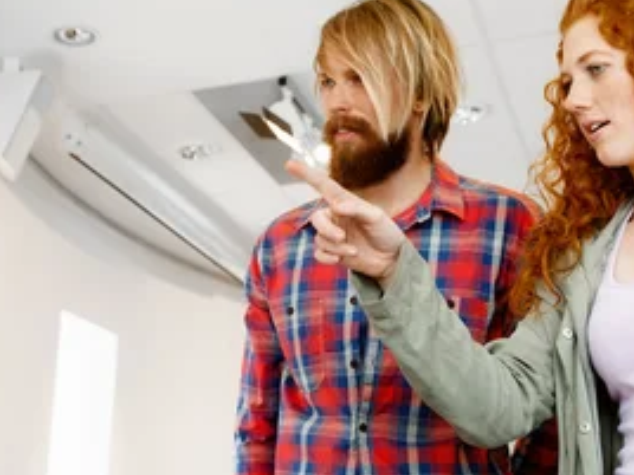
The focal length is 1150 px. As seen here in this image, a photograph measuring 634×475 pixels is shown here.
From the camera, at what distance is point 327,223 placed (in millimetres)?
1176

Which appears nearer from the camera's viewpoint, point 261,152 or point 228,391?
point 261,152

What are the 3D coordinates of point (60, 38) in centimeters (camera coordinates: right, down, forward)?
(-90, -69, 398)

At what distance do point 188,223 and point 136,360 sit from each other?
90 cm

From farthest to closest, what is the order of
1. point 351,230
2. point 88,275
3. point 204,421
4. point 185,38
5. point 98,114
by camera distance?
point 204,421 → point 88,275 → point 98,114 → point 185,38 → point 351,230

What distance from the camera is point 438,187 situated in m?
1.57

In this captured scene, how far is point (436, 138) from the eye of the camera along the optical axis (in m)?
1.62

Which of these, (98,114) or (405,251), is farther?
(98,114)

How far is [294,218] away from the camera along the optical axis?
1.66 m

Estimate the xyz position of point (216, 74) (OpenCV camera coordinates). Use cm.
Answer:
(-38, -61, 429)

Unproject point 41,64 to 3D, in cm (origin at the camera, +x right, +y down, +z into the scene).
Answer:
(-101, -63, 416)

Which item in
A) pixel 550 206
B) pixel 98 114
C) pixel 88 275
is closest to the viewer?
pixel 550 206

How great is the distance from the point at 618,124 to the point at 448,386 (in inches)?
14.6

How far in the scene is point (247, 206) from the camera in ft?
20.2

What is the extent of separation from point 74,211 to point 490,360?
15.0 feet

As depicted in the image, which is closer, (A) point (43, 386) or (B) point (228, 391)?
(A) point (43, 386)

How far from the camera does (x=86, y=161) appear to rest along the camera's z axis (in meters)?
4.88

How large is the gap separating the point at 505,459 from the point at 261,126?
3.66 m

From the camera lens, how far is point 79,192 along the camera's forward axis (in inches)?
219

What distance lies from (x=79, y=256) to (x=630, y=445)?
464 centimetres

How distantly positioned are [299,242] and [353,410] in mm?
276

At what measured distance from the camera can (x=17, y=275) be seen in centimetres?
477

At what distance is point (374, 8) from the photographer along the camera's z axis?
5.26 feet
